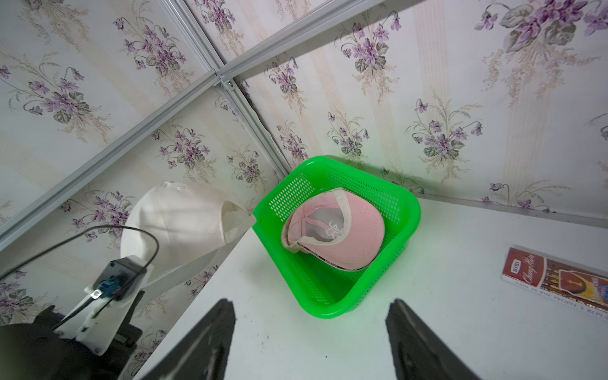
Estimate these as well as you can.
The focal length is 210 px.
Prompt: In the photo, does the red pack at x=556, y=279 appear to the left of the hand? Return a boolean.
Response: False

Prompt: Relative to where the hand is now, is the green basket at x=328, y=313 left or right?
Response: Right.

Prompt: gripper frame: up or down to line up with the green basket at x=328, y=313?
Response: Down.

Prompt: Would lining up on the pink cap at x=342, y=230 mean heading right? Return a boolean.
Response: True

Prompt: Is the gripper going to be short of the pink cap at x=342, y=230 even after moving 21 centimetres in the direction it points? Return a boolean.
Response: True

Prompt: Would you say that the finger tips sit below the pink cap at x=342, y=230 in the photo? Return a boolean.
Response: True.

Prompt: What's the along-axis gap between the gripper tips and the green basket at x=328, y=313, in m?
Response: About 0.144 metres.

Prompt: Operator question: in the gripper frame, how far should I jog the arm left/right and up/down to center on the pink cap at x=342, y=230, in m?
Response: Right: 0.084 metres / down: 0.220 metres.

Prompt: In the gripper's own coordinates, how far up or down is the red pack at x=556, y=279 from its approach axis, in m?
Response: Down: 0.143 metres.

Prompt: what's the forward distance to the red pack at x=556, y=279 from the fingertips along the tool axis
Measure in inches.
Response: About 5.7 inches.

